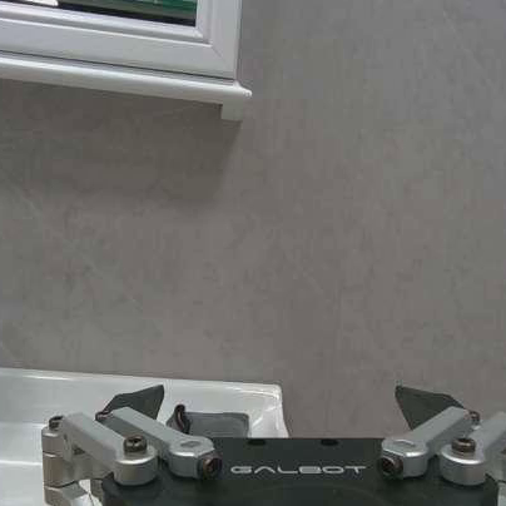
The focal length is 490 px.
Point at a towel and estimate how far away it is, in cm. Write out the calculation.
Location: (214, 423)
Edge pixels: (170, 418), (249, 428)
Size in the image = sqrt((249 - 170)^2 + (428 - 418)^2) = 80 px
True size ≈ 10.2 cm
Distance from the camera = focal length * true size / size in the image = 490 * 10.2 / 80 = 62.5 cm
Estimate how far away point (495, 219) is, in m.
0.707
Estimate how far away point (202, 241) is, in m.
0.665
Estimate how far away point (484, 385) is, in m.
0.745
